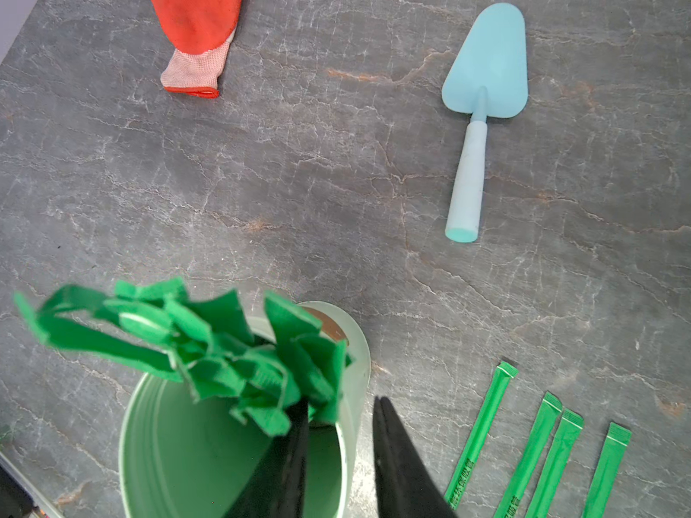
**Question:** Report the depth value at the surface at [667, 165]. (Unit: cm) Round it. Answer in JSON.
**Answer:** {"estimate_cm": 25}

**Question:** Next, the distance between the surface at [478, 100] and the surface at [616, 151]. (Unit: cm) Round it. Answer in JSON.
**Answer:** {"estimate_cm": 12}

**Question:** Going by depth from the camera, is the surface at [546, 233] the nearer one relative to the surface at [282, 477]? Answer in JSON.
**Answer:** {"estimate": false}

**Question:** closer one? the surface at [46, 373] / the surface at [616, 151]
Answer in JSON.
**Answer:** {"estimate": "surface at [616, 151]"}

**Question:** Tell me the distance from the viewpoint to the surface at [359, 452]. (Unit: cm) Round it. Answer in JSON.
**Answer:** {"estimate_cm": 26}

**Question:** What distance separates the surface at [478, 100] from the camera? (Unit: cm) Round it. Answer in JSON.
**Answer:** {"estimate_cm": 27}

